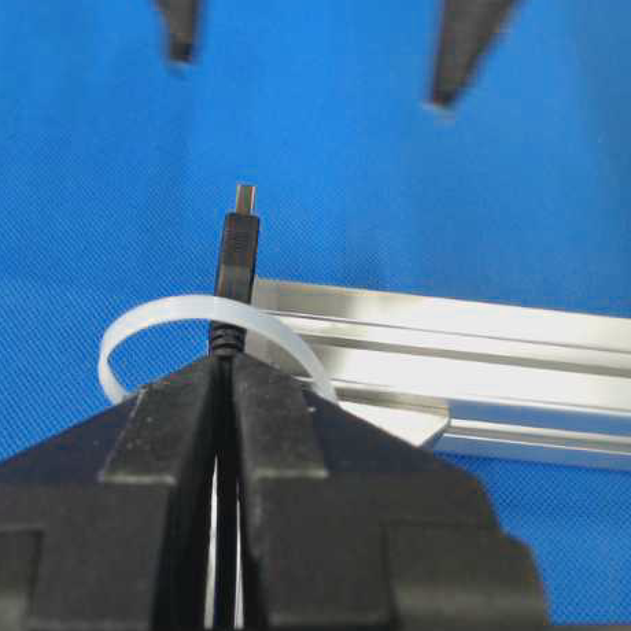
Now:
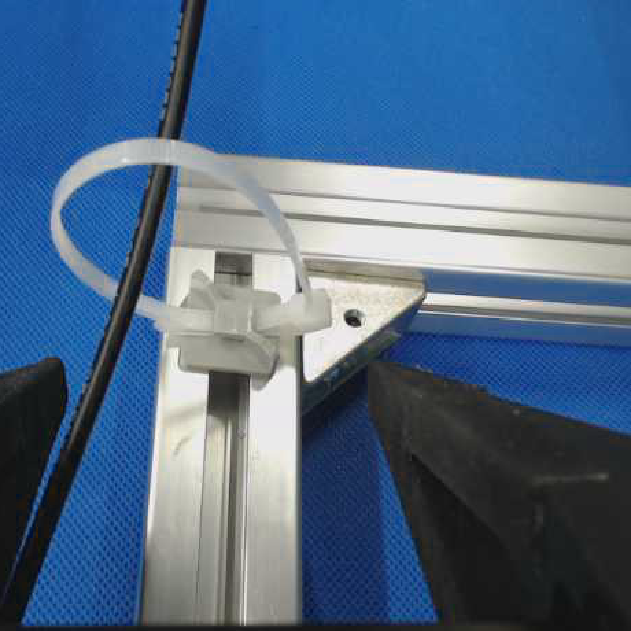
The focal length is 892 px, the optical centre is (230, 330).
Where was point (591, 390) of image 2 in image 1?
[607, 515]
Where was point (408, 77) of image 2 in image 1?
[429, 197]
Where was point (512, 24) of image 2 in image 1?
[528, 147]
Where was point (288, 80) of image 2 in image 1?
[316, 197]
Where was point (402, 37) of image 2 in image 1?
[424, 158]
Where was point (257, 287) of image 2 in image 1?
hidden
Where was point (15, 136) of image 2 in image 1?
[56, 246]
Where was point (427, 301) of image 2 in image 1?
[453, 425]
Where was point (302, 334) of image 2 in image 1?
hidden
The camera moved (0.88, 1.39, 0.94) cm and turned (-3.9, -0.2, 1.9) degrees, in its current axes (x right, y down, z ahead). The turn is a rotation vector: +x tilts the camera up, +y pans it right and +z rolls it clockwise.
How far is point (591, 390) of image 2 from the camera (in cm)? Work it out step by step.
In image 1: (607, 515)
Lens distortion: small
With the camera's turn undone = (607, 515) rotated by (3.9, 0.2, -1.9) degrees = (611, 440)
Disparity in y = 440 - 390 = 50 px
Pixels from centre = 440 - 330 = 110 px
Depth = (focal length × move down - pixels from centre × move ahead) / disparity = (892 × 1.39 - 110 × 0.94) / 50 = (1239.88 - 103.4) / 50 = 1136.48 / 50 = 22.7 cm
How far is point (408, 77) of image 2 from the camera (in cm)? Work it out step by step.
In image 1: (429, 197)
Lens distortion: small
With the camera's turn undone = (429, 197) rotated by (3.9, 0.2, -1.9) degrees = (429, 127)
Disparity in y = 127 - 77 = 50 px
Pixels from centre = 127 - 330 = -203 px
Depth = (focal length × move down - pixels from centre × move ahead) / disparity = (892 × 1.39 - (-203) × 0.94) / 50 = (1239.88 - (-190.82)) / 50 = 1430.7 / 50 = 28.6 cm
